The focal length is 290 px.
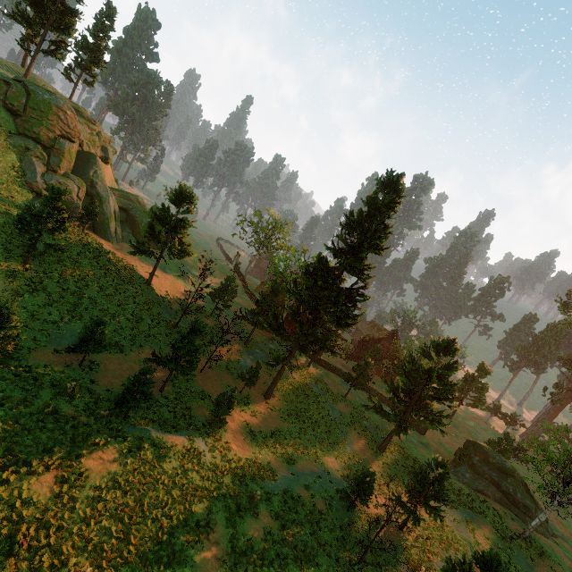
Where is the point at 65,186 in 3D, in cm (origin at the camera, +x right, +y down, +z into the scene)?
(-2310, -1045, 2998)

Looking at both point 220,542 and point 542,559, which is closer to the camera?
point 220,542

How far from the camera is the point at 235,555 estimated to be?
1350 centimetres

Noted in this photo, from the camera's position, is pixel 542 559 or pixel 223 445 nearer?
pixel 223 445

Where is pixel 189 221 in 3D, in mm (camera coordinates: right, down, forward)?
(-10092, -6744, 29766)

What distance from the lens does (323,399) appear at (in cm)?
3394

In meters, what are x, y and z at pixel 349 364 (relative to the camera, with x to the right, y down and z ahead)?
(11.29, 13.82, 50.53)

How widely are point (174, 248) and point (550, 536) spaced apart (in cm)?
4672

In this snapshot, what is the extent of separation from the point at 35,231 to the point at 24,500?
54.3 ft

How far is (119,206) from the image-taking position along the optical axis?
4056 centimetres

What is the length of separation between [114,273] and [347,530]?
1140 inches

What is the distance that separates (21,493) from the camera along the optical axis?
1018 centimetres

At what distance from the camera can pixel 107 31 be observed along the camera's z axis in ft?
146

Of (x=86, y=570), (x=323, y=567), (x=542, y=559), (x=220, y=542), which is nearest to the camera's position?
(x=86, y=570)

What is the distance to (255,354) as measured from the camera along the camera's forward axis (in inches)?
1372

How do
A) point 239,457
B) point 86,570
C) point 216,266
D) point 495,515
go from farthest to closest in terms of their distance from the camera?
1. point 216,266
2. point 495,515
3. point 239,457
4. point 86,570

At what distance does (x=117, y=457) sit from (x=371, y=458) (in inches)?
942

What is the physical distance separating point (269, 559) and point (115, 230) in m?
37.2

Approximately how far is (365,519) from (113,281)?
28.6 meters

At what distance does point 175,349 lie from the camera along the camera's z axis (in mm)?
20141

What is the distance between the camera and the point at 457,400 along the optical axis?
50625mm

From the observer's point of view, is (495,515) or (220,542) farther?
(495,515)

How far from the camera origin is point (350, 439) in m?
29.9
